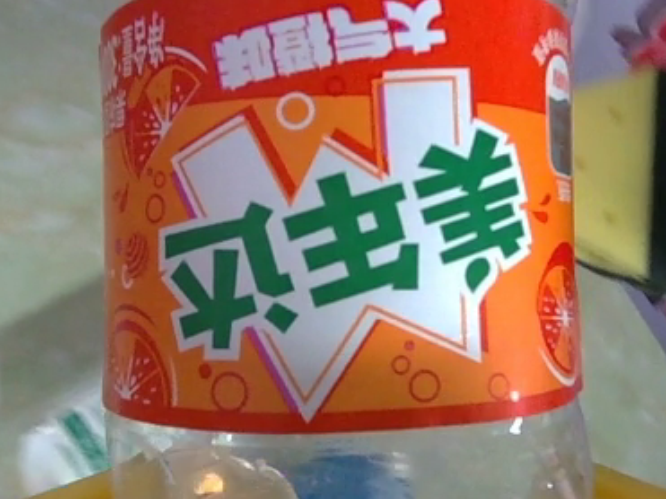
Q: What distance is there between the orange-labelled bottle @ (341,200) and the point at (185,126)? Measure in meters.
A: 0.016 m.
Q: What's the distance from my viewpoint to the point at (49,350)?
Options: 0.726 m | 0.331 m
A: 0.331 m
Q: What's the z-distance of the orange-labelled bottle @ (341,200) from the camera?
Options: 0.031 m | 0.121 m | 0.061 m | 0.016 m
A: 0.061 m
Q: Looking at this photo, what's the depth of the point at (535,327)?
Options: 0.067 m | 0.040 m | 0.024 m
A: 0.067 m
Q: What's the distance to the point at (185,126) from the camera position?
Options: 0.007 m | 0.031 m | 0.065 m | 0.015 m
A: 0.065 m
